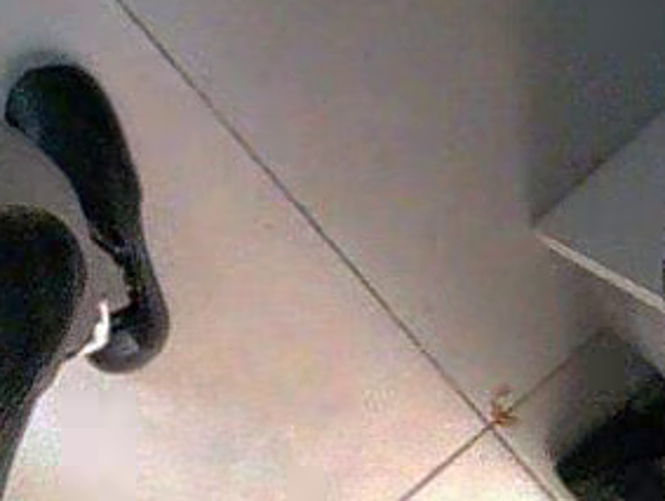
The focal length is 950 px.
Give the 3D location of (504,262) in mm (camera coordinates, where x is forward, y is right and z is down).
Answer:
(650, 114, 7)

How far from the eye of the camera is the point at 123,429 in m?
0.643

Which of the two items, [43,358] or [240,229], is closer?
[43,358]

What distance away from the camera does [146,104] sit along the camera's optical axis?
0.598 m

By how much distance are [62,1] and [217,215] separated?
0.551 ft

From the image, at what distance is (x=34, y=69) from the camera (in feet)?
1.902

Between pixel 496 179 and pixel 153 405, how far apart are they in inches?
10.76

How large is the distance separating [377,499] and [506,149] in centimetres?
25.5

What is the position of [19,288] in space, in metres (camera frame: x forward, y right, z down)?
(0.088, -0.029, 0.003)

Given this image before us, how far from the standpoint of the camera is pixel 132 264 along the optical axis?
1.974ft

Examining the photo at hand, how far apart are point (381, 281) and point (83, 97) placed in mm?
229

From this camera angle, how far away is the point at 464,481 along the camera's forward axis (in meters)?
0.680

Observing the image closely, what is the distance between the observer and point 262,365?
2.116 ft

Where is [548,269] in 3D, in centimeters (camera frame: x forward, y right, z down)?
(65.4, 14.5, 1.1)

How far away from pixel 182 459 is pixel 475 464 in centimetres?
20.1

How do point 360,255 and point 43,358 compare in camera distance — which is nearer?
point 43,358

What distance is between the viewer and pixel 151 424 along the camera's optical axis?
0.644 metres

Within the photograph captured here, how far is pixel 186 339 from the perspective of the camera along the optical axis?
63.5cm

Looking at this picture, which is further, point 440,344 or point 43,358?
point 440,344

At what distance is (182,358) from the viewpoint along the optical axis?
637 mm

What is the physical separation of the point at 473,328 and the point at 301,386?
0.402 feet
